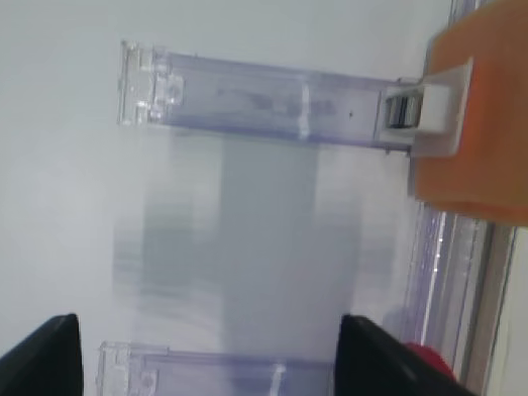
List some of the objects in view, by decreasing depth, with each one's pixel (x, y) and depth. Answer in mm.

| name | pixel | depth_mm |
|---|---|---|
| clear plastic tube | [159, 86] | 247 |
| orange box | [487, 178] | 197 |

